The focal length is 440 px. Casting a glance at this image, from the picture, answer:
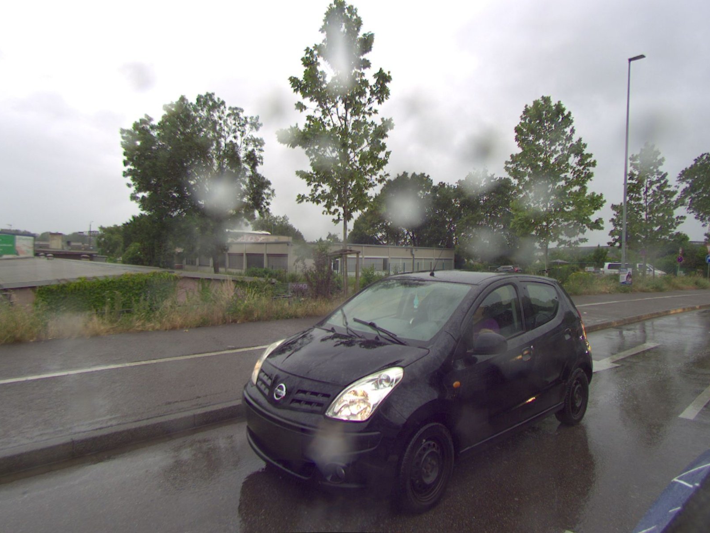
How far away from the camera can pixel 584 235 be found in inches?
789

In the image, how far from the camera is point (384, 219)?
80.2m

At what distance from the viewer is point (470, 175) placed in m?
67.0

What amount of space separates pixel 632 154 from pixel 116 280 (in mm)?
26412

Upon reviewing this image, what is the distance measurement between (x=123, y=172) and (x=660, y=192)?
35621mm

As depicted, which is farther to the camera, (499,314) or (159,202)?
(159,202)

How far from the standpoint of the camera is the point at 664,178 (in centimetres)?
2774

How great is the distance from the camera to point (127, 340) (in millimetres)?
6746

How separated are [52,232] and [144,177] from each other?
121ft

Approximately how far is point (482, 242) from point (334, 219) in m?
50.8

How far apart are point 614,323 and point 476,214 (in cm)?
5190

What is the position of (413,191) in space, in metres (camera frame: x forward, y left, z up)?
(75.68, -9.85, 12.33)

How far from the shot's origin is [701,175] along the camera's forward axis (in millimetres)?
50411

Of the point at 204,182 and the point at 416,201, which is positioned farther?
the point at 416,201

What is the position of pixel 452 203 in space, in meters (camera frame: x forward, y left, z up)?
(70.62, -15.42, 9.60)

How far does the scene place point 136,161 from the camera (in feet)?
108

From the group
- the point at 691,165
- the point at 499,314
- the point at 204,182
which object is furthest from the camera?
the point at 691,165

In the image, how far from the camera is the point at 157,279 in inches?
739

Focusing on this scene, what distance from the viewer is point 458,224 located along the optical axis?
63350mm

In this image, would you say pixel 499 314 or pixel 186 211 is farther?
pixel 186 211

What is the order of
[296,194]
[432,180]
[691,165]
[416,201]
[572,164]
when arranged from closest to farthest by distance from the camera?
[296,194]
[572,164]
[691,165]
[416,201]
[432,180]

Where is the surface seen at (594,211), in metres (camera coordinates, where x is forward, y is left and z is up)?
(20.09, -10.62, 2.34)

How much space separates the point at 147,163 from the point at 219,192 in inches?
211
